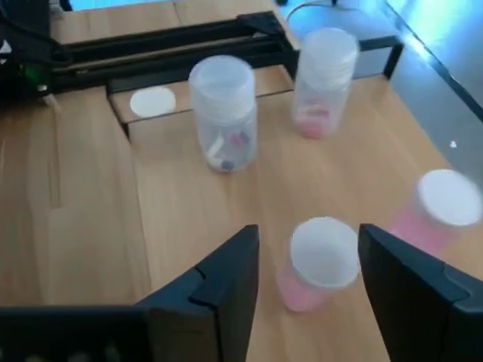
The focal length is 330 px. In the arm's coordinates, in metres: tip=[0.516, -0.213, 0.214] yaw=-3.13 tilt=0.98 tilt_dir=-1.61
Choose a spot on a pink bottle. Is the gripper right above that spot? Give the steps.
Pink bottle: pixel (319, 263)
Going straight down, the gripper lands at: (311, 245)
Error right in the image ~ 0.002 m
Error up in the image ~ -0.006 m
Image right, in the arm's axes = (cos(yaw), sin(yaw)) = (cos(-3.13), sin(-3.13)) = (-1.000, -0.012)
Image up, in the arm's axes = (-sin(yaw), cos(yaw)) = (0.012, -1.000)
Move = error right * image right + error up * image up = 0.002 * (-1.000, -0.012) + (-0.006) * (0.012, -1.000) = (-0.002, 0.006) m
Target = tip + move = (0.516, -0.213) + (-0.002, 0.006) = (0.514, -0.207) m
Length of the move = sqrt((-0.002)**2 + 0.006**2) = 0.006 m
Lined up (within 0.02 m)? 0.006 < 0.02, so yes
